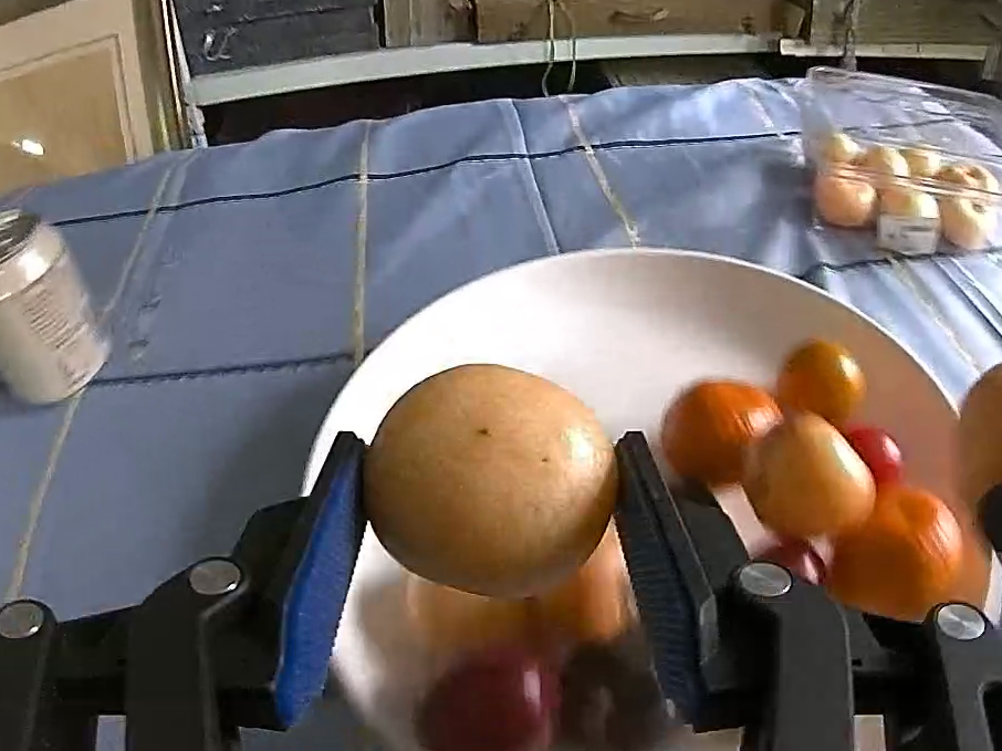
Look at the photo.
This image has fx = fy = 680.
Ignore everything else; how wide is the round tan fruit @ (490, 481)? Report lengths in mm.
Best guess: 43 mm.
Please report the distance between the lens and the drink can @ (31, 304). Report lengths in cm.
Its depth is about 26.8 cm.
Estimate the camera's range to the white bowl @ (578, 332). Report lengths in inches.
Roughly 12.1 in from the viewpoint.
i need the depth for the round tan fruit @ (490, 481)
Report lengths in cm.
The camera is 10.4 cm from the round tan fruit @ (490, 481).
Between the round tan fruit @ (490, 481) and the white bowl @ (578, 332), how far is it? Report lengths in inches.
~8.2 in
